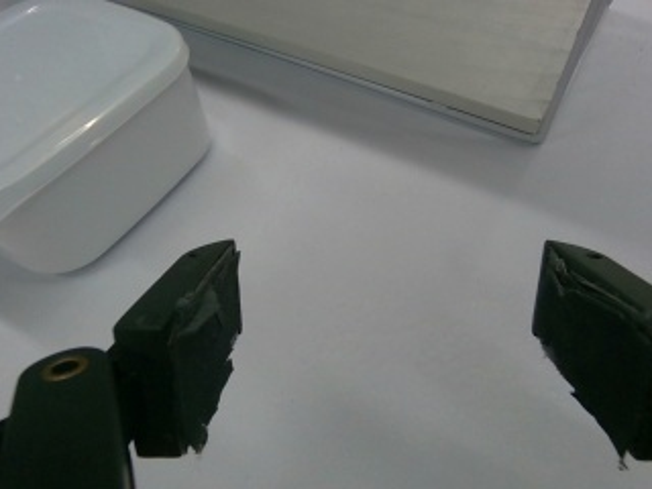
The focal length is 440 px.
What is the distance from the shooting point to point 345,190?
22.6 centimetres

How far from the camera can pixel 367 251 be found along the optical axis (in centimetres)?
20.5

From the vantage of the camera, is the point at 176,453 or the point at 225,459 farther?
the point at 225,459

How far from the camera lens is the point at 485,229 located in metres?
0.20

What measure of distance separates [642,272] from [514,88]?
4.54 inches

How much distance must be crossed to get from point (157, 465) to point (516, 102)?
0.23 metres

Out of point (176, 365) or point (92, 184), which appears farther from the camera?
point (92, 184)

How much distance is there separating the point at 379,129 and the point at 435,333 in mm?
122

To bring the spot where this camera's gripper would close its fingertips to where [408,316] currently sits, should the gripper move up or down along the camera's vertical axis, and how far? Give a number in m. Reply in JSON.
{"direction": "down", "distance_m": 0.022}

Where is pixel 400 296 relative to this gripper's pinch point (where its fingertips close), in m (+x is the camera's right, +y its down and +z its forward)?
(0.018, 0.014, 0.079)

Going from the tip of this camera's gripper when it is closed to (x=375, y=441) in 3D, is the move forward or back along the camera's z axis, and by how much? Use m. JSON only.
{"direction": "forward", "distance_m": 0.048}

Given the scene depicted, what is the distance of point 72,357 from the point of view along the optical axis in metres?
0.07

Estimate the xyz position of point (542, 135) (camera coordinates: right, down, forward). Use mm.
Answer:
(114, -57, 226)

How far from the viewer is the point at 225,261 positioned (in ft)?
0.30

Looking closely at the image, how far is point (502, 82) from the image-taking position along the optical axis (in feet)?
0.79

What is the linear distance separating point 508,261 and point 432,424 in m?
0.08

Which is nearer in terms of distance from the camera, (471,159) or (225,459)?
(225,459)

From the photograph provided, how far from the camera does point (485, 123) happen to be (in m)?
0.24

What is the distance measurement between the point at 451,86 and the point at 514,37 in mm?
62

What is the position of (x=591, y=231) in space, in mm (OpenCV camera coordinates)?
(124, -6, 198)

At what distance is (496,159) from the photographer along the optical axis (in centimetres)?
22.7

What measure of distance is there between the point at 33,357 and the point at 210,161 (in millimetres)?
123

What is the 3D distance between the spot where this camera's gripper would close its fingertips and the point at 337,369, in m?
0.08

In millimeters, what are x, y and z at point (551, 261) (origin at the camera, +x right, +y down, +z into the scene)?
(47, 4, 89)

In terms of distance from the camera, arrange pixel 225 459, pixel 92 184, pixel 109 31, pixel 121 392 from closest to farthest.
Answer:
1. pixel 121 392
2. pixel 225 459
3. pixel 92 184
4. pixel 109 31

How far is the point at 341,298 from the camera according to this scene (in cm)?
19.3

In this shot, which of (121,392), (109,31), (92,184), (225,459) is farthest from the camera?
(109,31)
